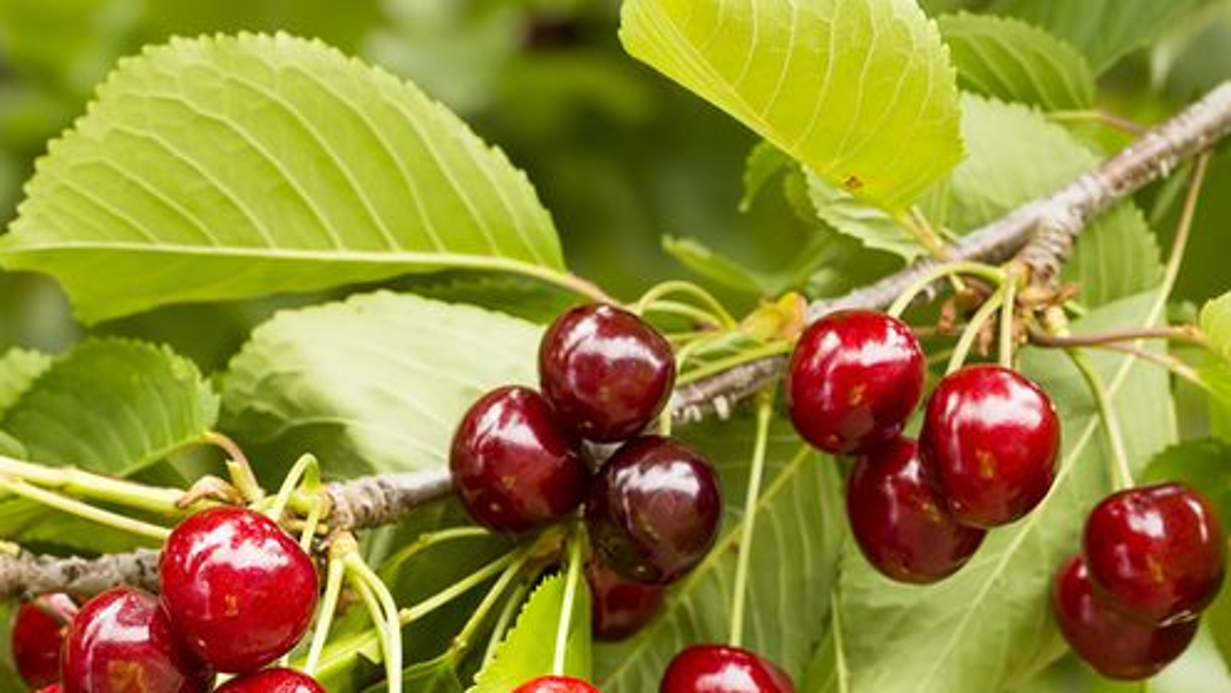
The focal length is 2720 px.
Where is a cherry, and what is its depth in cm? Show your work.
Position in the image: (237, 587)
Edge pixels: (197, 515), (276, 656)
Size in the image = √((276 - 197)² + (656 - 515)²) = 162 px
Real size ≈ 2.2 cm
Depth = focal length · real size / size in the image = 2720 · 2.2 / 162 = 36.9 cm
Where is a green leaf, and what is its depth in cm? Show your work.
Position in the image: (266, 185)
Edge pixels: (28, 190), (524, 180)
Size in the image = √((524 - 28)² + (190 - 180)²) = 496 px
Real size ≈ 8.4 cm
Depth = focal length · real size / size in the image = 2720 · 8.4 / 496 = 46.1 cm
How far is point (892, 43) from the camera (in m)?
0.403
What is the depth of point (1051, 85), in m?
0.523
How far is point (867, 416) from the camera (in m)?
0.411
